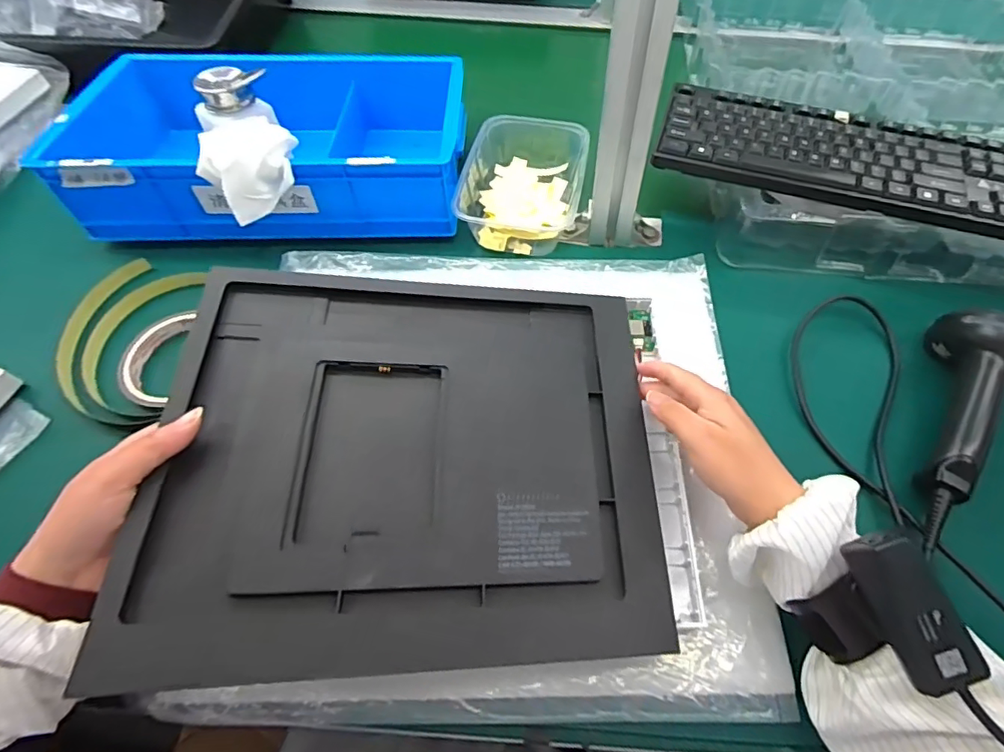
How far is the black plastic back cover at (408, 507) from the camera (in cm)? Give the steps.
Opposite edges: (88, 625), (677, 629)
Physical size ≈ 37.1 cm
Size in pixels = √((677 − 88)² + (629 − 625)²) = 589 px
Focal length ≈ 540 px
Distance = focal length × physical size ÷ size in pixels = 540 × 37.1 ÷ 589 = 34.0 cm
